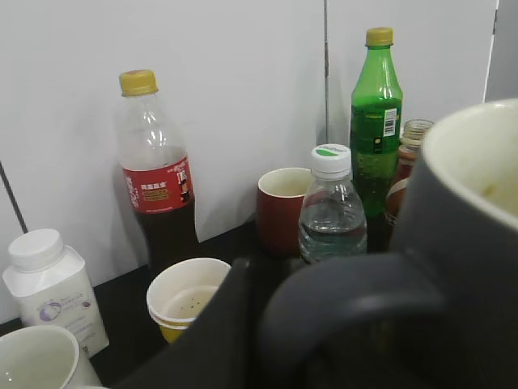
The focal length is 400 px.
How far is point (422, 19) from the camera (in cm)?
60.0
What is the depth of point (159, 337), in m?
0.370
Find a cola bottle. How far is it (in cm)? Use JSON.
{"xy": [154, 161], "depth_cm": 35.1}
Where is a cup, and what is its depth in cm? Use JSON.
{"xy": [182, 289], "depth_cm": 34.0}
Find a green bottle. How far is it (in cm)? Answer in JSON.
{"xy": [376, 99], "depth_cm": 46.9}
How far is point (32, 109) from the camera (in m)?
0.367
